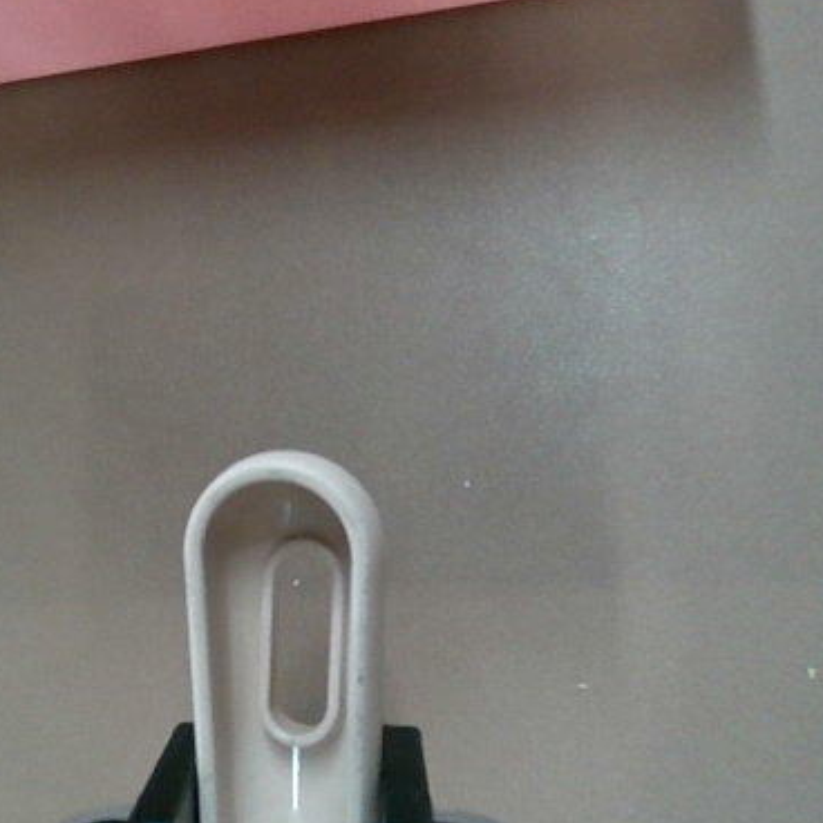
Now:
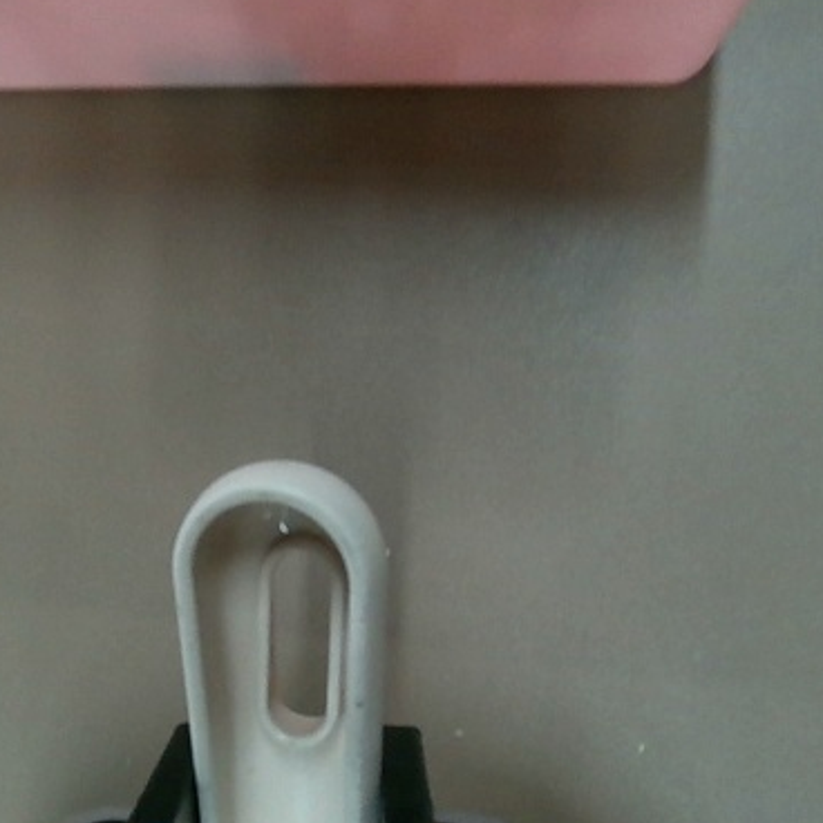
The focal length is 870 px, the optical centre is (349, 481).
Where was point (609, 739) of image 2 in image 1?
[771, 666]
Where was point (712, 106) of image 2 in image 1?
out of view
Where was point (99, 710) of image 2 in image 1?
[138, 720]
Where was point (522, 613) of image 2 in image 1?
[637, 529]
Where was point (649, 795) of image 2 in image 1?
out of view
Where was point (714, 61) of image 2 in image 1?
out of view
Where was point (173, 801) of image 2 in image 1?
on the gripper
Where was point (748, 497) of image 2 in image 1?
out of view
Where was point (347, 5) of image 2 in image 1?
out of view
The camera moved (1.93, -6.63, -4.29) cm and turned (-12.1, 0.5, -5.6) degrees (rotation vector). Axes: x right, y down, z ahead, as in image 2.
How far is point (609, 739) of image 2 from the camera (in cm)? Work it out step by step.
In image 1: (771, 666)
Lens distortion: small
Corrected for the turn = (771, 666) rotated by (12.1, -0.5, 5.6) degrees = (740, 518)
Shift in y = 518 - 739 = -221 px
Pixels from centre = 518 - 481 = 37 px
Depth = (focal length · move down - pixels from centre · move ahead) / shift = (870 · (-6.63) - 37 · (-4.29)) / (-221) = (-5768.1 - (-158.73)) / (-221) = -5609.37 / (-221) = 25.4 cm
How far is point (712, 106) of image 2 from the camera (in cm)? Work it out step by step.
In image 1: out of view, so can't triangulate
Estimated depth ≈ 25.1 cm
